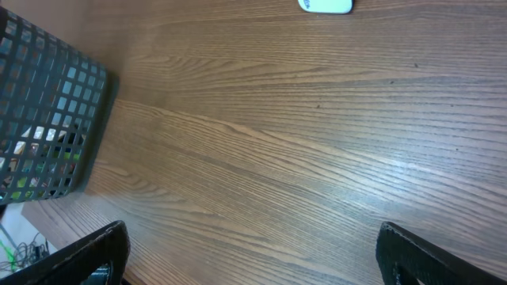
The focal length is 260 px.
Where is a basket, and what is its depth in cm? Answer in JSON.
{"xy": [59, 87], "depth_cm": 54.8}
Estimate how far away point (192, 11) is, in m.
0.595
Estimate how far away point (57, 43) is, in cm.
54.5
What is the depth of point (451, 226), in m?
0.294
